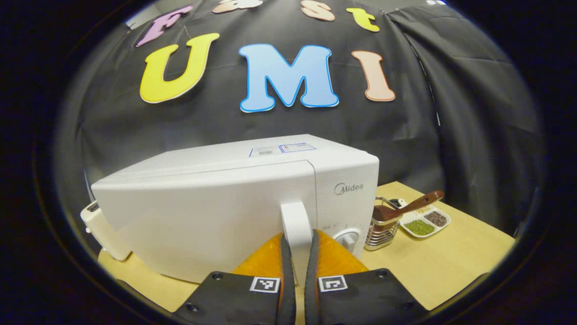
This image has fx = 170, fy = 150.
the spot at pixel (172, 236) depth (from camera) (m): 0.158
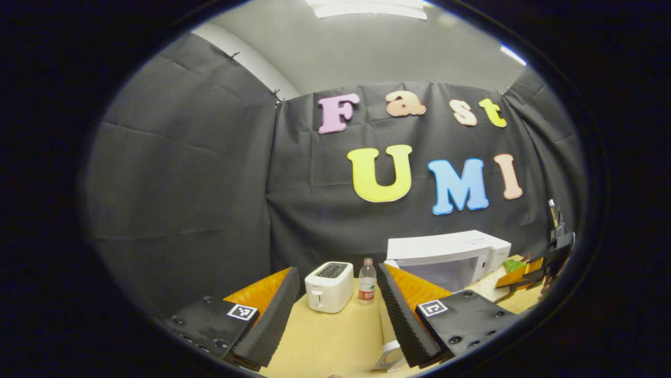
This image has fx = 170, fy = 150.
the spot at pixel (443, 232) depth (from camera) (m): 0.723
